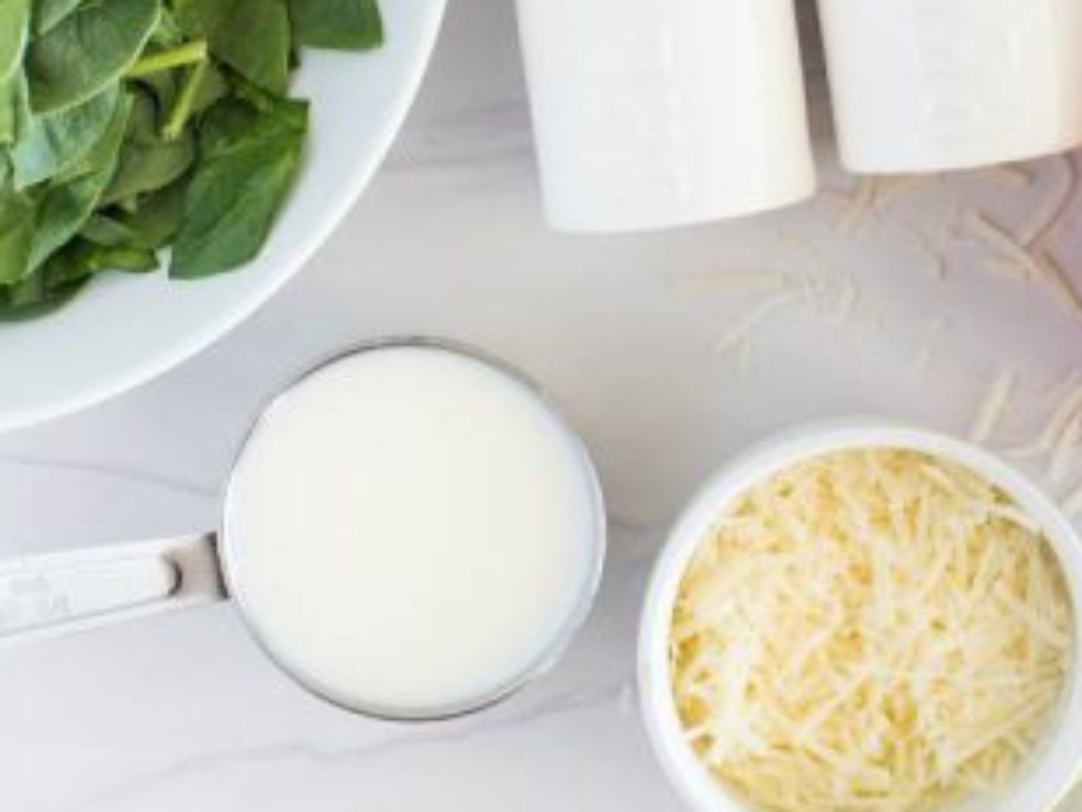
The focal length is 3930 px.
[request] For my lab report, what is the width of the milk in measuring cup at (x=411, y=530), in centimeters? Just the number.
[reply] 7.2
[request] The metal measuring cup at (x=166, y=575) — depth, in centimeters? Just the number.
[reply] 75.1
